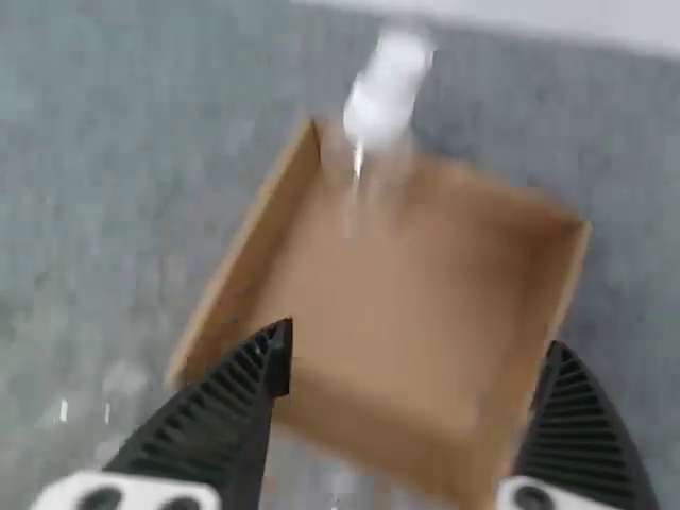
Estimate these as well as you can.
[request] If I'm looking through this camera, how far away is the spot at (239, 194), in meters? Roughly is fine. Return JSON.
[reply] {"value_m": 0.39}
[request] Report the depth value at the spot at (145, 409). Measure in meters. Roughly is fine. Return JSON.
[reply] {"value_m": 0.33}
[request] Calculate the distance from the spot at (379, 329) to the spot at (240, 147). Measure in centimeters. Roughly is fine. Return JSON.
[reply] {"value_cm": 19}
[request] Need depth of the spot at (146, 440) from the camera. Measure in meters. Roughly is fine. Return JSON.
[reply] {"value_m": 0.08}
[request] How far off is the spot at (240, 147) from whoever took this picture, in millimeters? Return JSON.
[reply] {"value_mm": 409}
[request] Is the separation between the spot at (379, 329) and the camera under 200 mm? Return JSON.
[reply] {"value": false}
